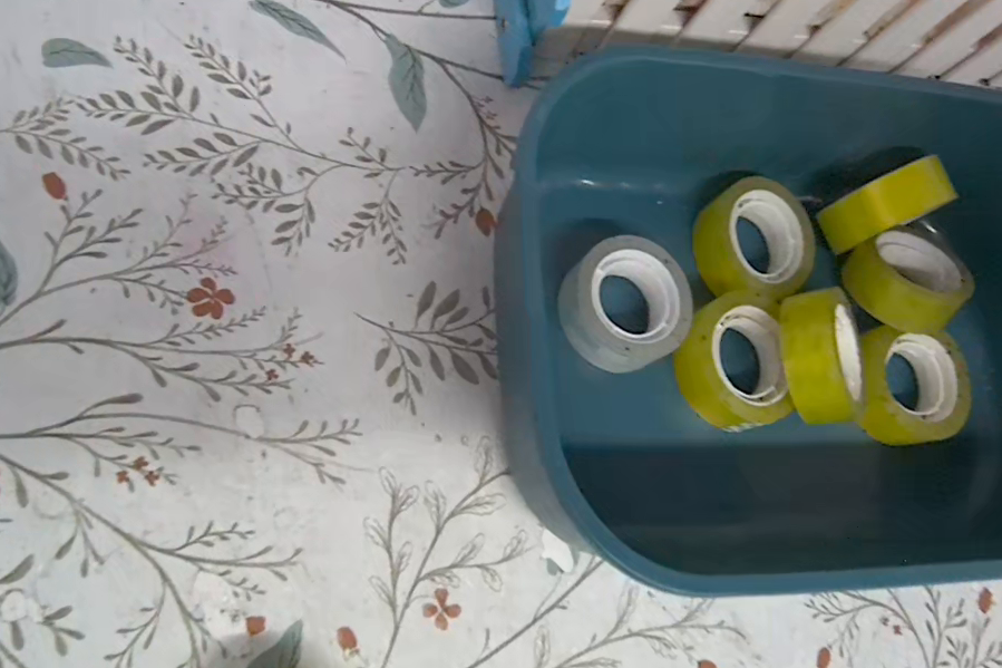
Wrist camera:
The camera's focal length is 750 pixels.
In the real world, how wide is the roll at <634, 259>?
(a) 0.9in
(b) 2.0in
b
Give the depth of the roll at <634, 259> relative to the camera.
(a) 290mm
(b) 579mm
a
